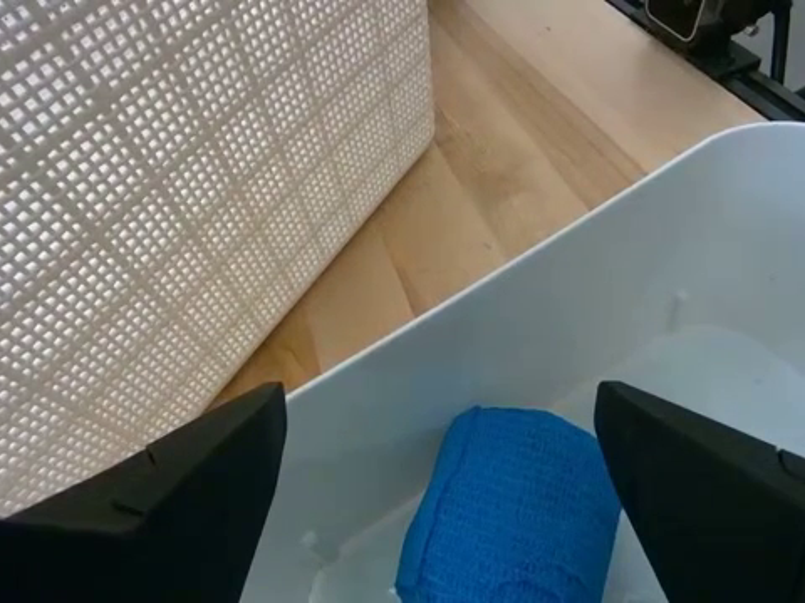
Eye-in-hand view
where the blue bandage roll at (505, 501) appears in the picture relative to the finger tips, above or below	below
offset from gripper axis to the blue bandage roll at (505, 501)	0.7 in to the right, 1.4 in down
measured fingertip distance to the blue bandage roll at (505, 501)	1.6 in
